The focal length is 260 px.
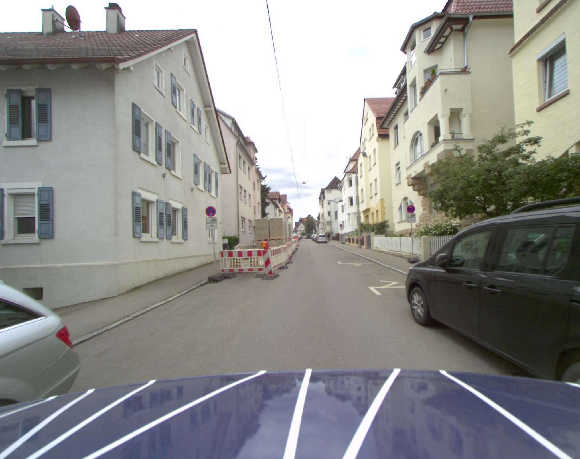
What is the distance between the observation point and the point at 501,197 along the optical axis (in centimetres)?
635

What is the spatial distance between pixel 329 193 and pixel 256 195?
46.1 m

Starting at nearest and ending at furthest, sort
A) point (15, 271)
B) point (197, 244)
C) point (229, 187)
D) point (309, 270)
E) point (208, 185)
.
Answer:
point (15, 271) → point (309, 270) → point (197, 244) → point (208, 185) → point (229, 187)

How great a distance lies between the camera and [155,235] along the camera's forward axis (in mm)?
10348

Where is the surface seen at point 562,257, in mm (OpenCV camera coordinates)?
(2273, 234, 1990)

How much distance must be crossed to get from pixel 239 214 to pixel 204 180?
24.1 ft

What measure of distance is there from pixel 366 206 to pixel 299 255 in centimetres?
1378

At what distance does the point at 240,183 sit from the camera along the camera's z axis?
23.5 m

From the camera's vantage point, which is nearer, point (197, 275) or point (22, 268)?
point (22, 268)

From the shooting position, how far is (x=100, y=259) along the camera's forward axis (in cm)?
816

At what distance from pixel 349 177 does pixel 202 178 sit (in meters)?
32.4

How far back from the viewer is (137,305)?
727cm

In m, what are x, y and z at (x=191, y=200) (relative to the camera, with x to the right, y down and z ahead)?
(-4.88, -1.43, 13.65)

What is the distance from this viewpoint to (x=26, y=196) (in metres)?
8.40

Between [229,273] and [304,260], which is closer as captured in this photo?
[229,273]

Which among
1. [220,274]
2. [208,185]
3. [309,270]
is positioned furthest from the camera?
[208,185]

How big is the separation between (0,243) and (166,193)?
4.90m

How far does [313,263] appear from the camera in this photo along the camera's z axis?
1493cm

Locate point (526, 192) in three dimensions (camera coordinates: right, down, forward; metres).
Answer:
(5.32, -0.82, 5.48)

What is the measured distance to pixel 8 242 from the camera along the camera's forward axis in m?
8.46

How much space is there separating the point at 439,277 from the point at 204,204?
45.0 feet

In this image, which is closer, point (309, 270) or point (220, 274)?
point (220, 274)

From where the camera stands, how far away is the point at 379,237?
22002mm
